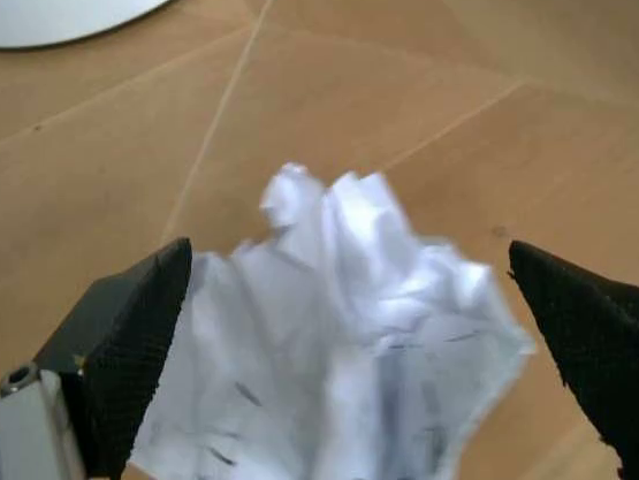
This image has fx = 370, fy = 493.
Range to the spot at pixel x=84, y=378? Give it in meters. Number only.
0.067
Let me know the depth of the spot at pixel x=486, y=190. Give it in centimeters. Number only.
23.7
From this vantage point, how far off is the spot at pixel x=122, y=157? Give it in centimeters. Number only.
25.3
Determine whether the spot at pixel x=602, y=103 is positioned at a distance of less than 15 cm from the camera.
No
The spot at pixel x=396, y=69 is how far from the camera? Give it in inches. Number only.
11.1
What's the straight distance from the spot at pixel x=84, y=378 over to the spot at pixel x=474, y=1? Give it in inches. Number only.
13.5
